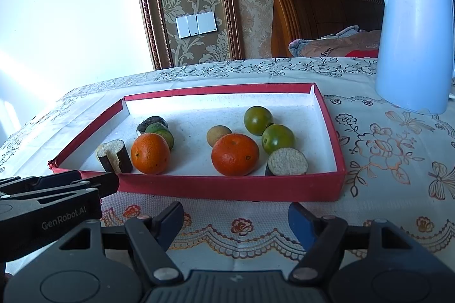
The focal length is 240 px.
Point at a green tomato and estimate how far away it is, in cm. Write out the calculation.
Pixel: (277, 137)
Opposite edges: (261, 142), (292, 133)
Size in the image = √((292 − 261)² + (142 − 133)²) = 32 px
Physical size ≈ 3.2 cm
Distance = focal length × physical size / size in the image = 240 × 3.2 / 32 = 24.0 cm
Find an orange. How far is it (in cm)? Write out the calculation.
Pixel: (234, 154)
Opposite edges: (211, 154), (259, 154)
Size in the image = 259 − 211 = 48 px
Physical size ≈ 4.4 cm
Distance = focal length × physical size / size in the image = 240 × 4.4 / 48 = 22.0 cm
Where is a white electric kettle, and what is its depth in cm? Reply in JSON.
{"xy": [416, 68], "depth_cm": 26.9}
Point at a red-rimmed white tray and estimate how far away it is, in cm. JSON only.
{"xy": [190, 111], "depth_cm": 35.9}
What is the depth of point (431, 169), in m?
0.19
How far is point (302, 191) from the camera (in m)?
0.18
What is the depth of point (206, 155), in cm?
26.2
